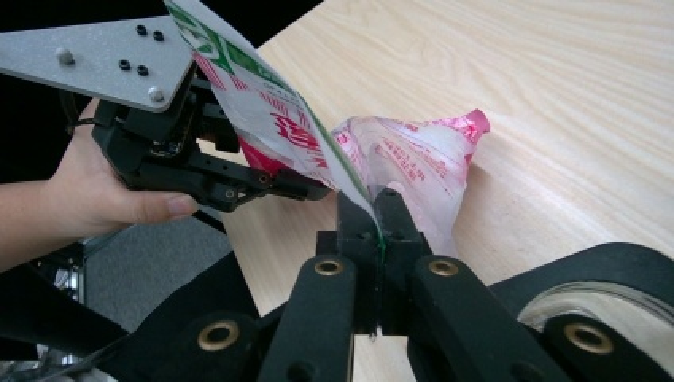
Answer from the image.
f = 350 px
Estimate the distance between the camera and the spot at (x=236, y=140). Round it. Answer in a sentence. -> That's 23 cm.
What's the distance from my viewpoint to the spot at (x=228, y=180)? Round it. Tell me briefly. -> Approximately 21 cm.
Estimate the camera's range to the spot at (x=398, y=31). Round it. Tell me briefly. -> Depth: 36 cm.
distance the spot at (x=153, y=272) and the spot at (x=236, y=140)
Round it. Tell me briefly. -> Estimated: 112 cm.
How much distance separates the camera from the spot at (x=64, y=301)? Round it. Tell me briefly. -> Depth: 41 cm.
